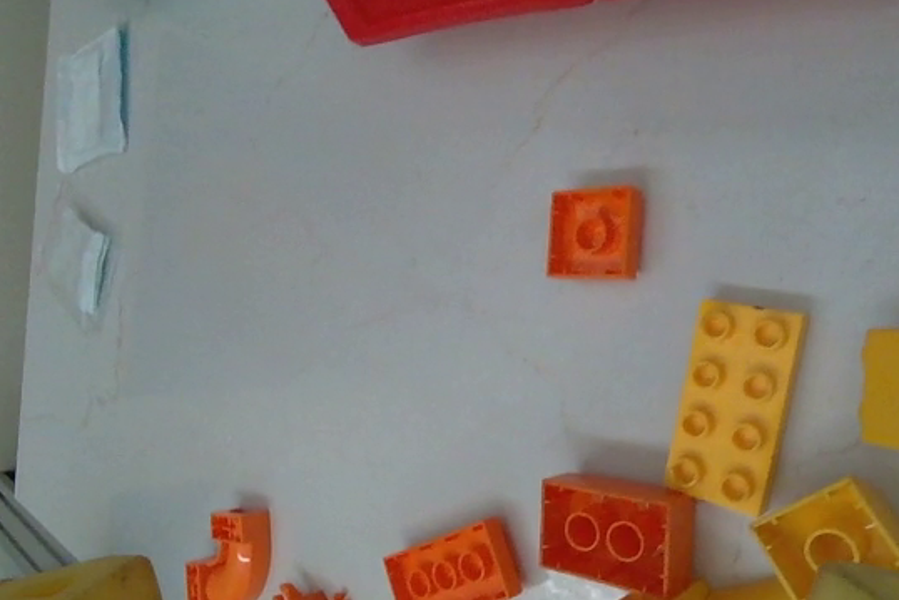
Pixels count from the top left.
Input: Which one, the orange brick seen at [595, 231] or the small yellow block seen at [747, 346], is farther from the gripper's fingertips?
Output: the orange brick
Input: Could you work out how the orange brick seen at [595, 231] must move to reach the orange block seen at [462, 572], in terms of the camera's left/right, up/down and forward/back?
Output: left: 0.05 m, down: 0.13 m and forward: 0.03 m
